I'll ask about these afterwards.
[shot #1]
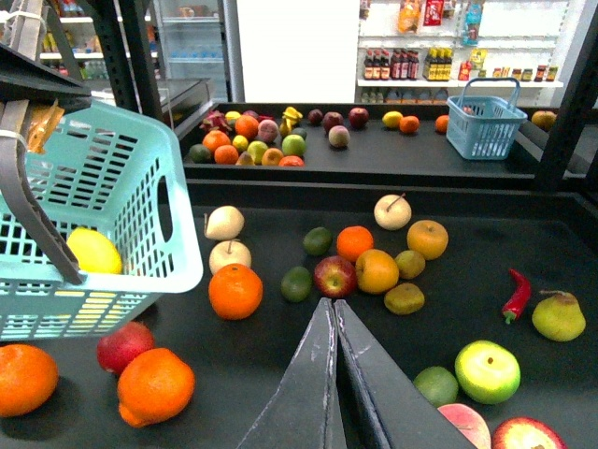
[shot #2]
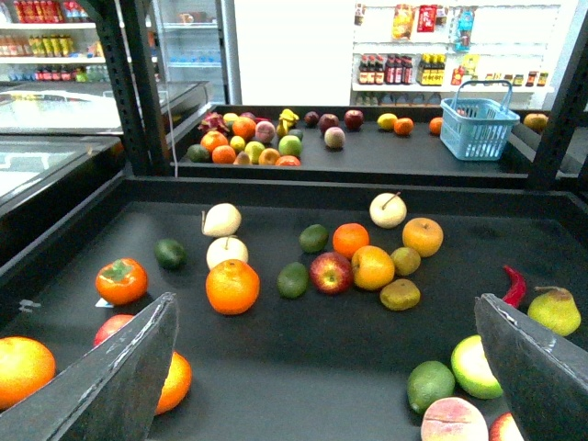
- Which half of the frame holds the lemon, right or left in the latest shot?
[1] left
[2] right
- 2
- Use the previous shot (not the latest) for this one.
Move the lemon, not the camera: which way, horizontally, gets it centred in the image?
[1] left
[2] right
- 2
